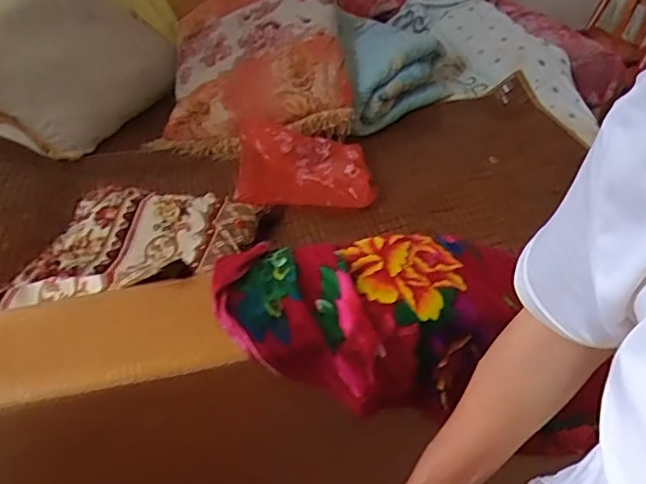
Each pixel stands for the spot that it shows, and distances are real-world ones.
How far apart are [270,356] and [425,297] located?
20.0cm

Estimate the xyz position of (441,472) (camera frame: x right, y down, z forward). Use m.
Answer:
(0.101, 0.197, 0.453)

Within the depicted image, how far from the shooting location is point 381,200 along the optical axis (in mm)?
1282

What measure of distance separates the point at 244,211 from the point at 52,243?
0.403 m

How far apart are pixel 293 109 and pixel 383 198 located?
0.359m

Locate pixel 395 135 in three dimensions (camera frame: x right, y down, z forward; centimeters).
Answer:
(20.1, -29.3, 146.4)

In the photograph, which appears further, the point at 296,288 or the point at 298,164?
the point at 298,164

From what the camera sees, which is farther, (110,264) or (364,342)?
(110,264)

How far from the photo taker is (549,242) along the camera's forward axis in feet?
1.164

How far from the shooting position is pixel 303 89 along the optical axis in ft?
4.758

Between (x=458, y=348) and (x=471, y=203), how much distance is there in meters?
0.666

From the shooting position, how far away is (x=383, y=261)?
2.255ft

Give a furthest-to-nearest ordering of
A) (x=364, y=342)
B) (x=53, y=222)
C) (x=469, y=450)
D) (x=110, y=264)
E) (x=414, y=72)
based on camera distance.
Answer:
1. (x=414, y=72)
2. (x=53, y=222)
3. (x=110, y=264)
4. (x=364, y=342)
5. (x=469, y=450)

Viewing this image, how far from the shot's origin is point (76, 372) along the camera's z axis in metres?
0.595

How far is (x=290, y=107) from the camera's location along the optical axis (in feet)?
4.612

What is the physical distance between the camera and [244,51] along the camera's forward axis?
1501mm

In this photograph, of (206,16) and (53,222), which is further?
(206,16)

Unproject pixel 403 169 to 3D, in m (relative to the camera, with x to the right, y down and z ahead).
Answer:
(0.203, -0.183, 1.340)

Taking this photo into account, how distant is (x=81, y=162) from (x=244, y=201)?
0.530m

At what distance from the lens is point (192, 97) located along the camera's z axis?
5.018ft

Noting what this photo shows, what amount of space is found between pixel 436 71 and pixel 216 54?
0.690 m

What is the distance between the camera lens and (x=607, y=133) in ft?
0.853

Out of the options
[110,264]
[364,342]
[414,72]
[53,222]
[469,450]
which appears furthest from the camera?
[414,72]
